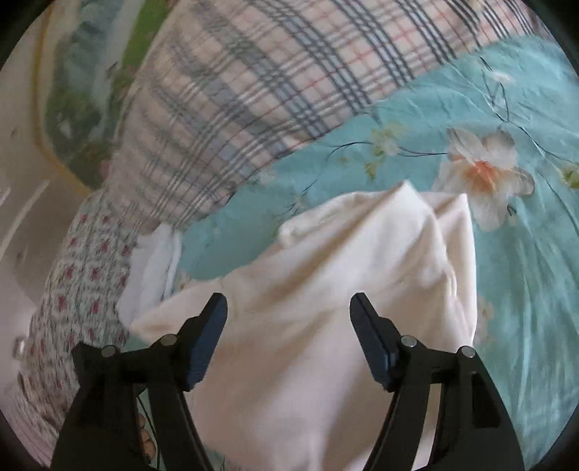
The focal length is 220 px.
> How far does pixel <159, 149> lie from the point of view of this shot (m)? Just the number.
0.399
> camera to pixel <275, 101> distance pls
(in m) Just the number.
0.291
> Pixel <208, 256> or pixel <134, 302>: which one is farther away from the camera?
pixel <134, 302>
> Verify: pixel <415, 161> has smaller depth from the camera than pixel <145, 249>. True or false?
True
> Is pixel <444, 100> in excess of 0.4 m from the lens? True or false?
False
